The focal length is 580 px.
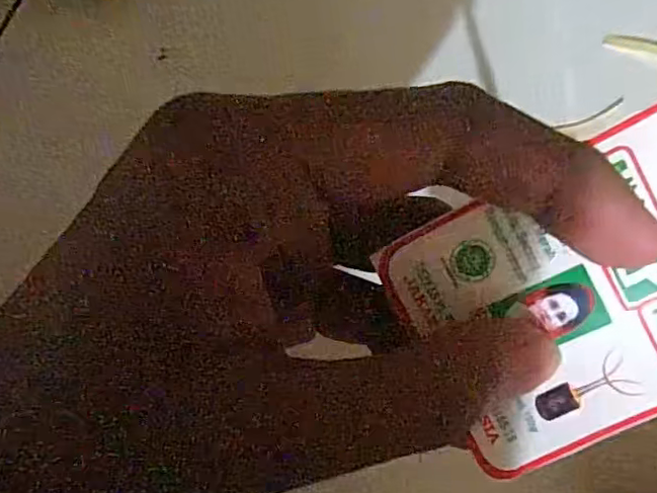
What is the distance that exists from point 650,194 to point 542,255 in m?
0.021

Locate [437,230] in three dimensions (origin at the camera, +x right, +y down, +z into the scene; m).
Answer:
(0.022, -0.002, 0.121)

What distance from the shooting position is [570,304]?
11.8 centimetres

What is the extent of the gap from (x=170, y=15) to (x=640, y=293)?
0.184 metres

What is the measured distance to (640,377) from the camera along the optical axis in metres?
0.117

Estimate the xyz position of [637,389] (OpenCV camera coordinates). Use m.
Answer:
(0.062, 0.030, 0.118)

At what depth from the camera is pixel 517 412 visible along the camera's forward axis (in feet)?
0.393

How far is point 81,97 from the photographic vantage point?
0.222 metres

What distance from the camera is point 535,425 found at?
120mm

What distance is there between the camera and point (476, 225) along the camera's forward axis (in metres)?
0.119

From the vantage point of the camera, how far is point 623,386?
11.8 centimetres

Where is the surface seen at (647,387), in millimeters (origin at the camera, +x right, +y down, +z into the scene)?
(63, 29, 117)

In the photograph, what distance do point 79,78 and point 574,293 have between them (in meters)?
0.190

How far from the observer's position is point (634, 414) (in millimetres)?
117

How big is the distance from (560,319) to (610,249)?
0.020 metres

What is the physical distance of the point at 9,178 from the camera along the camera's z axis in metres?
0.235
